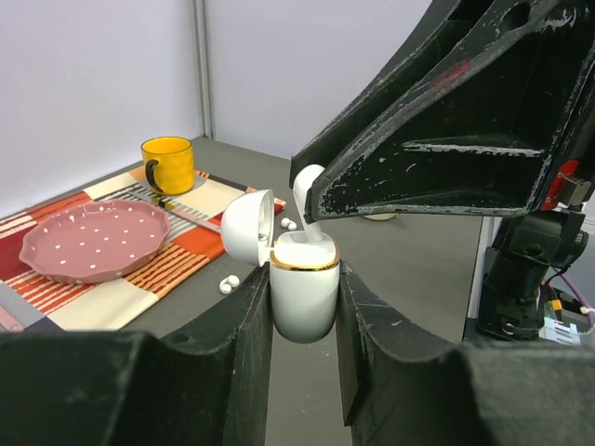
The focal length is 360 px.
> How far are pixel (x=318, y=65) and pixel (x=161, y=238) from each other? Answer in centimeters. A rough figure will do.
Approximately 51 cm.
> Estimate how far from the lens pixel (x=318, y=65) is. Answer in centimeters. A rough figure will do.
The camera is 79 cm from pixel (x=318, y=65).
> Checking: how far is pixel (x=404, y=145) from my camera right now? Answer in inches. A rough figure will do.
Estimated at 5 in.
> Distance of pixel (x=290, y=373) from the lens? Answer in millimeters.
Approximately 383 mm.
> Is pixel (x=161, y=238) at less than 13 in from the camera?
no
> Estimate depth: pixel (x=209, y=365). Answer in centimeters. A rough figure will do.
Maybe 5 cm.
